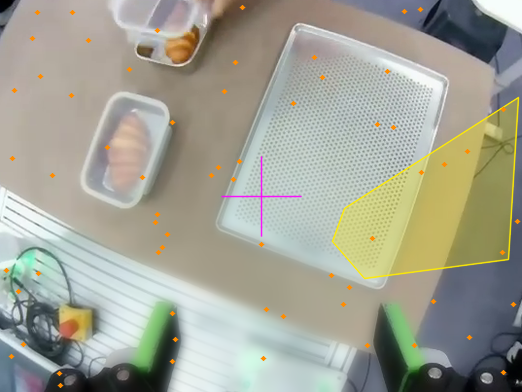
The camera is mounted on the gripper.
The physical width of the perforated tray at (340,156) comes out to 31 cm.
